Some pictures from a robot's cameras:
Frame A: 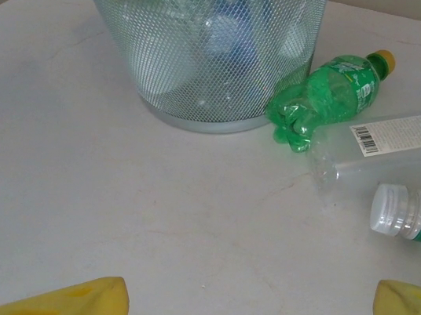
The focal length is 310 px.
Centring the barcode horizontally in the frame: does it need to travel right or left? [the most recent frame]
left
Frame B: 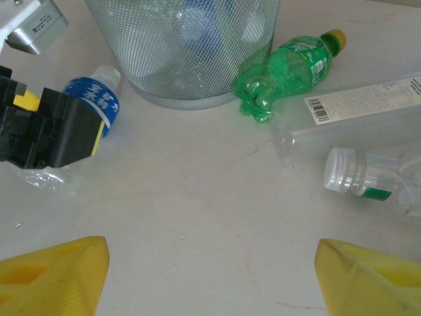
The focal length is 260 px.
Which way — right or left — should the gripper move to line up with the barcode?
right
